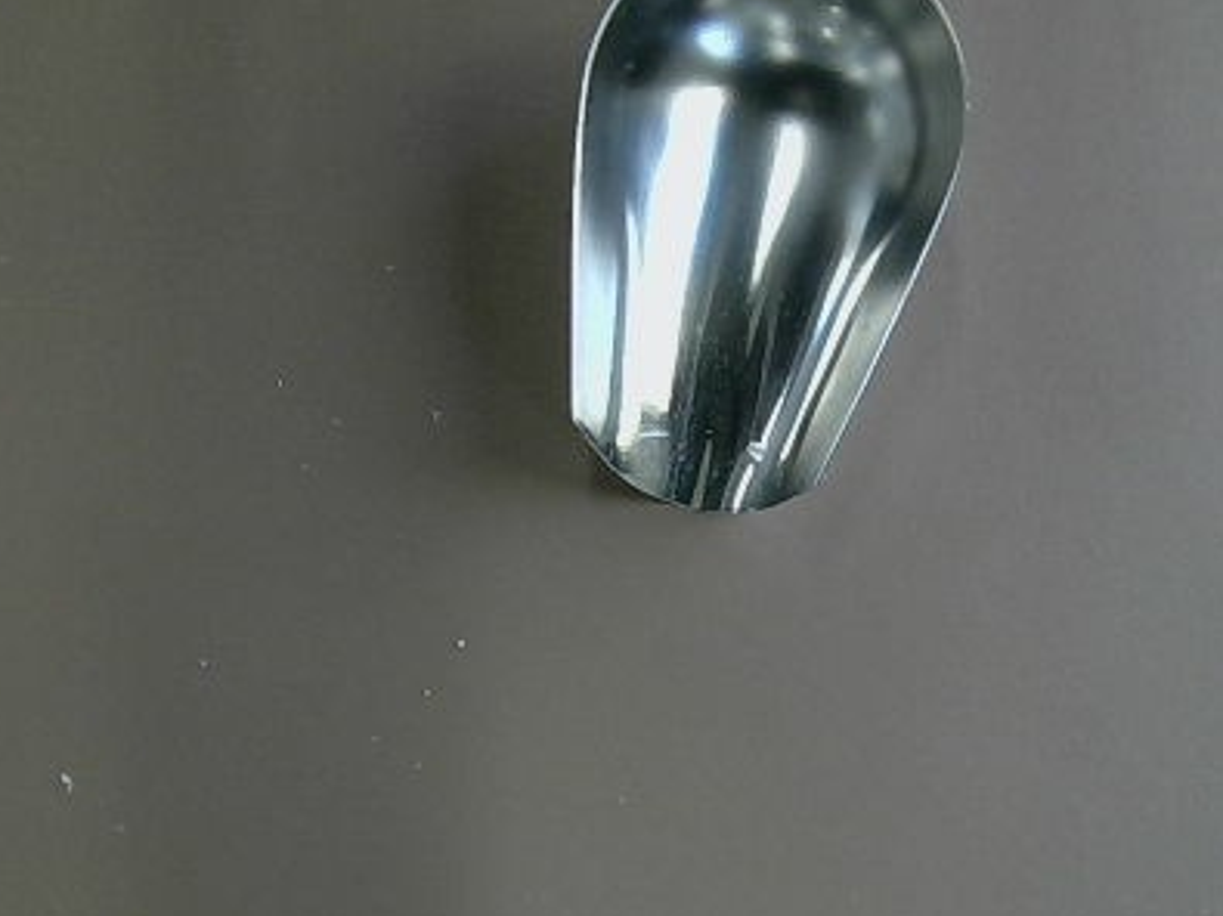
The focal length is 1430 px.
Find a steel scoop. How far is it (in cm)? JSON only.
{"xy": [775, 72], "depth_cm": 37.4}
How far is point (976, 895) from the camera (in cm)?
39.7
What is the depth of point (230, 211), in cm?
39.3
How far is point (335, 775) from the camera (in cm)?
39.2
